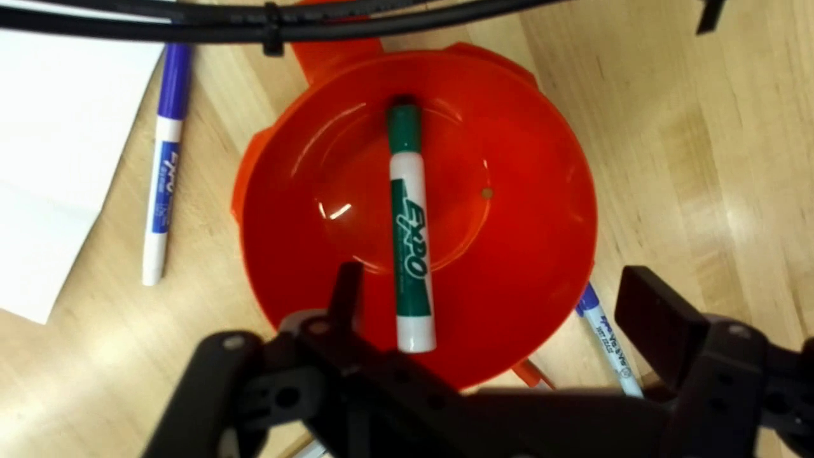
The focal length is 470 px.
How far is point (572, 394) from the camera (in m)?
0.095
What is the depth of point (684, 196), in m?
0.275
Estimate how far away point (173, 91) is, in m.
0.223
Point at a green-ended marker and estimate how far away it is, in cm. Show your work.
Location: (408, 194)
Endpoints: (402, 101), (417, 352)
Size in pixels = √((417 - 402)² + (352 - 101)²) = 251 px
Actual size ≈ 11.9 cm
Distance from the camera = focal length · actual size / size in pixels = 470 · 11.9 / 251 = 22.3 cm
